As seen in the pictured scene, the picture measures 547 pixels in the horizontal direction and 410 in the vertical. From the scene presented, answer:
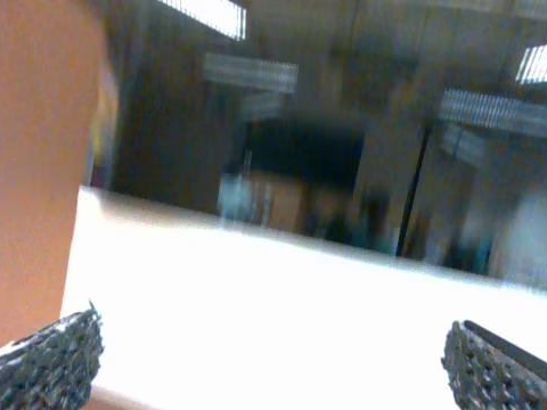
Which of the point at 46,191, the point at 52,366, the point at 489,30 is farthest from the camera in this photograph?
the point at 489,30

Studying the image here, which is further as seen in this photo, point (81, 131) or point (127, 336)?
point (127, 336)

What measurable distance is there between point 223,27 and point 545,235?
1775 millimetres

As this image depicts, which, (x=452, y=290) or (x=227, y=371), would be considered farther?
(x=227, y=371)

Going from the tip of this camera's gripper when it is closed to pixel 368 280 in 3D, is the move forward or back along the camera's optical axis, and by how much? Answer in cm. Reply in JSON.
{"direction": "forward", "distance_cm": 62.2}

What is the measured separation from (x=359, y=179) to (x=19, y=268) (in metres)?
1.602

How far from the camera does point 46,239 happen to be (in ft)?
2.329

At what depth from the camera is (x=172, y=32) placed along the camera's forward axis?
1884 mm

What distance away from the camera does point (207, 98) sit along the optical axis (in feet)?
6.727

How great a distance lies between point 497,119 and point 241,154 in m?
1.286

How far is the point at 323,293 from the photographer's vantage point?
2.395 ft

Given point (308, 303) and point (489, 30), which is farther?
point (489, 30)

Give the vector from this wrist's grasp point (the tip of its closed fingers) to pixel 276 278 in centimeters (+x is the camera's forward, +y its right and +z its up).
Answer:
(65.3, 0.6, -11.4)

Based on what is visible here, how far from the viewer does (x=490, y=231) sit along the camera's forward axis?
1806 mm

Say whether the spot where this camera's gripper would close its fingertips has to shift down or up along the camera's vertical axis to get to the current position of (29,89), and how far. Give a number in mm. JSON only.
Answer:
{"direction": "up", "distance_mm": 219}

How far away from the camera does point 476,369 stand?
0.279ft

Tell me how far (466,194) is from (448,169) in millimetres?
155

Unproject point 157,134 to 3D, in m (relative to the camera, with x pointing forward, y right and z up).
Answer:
(2.055, -0.638, 0.387)

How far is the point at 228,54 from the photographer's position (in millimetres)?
1912

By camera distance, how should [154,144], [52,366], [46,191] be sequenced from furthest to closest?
1. [154,144]
2. [46,191]
3. [52,366]

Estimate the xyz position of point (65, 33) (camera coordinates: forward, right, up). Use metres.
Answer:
(0.629, -0.353, 0.291)

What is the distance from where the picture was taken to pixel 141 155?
2.053 m

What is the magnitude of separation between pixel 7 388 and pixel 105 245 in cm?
82.4

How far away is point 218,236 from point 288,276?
6.65 inches

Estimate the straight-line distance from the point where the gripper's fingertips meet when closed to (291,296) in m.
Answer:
0.663

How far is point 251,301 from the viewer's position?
753 mm

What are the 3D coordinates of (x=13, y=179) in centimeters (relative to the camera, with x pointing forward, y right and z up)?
(61.0, -42.8, 4.2)
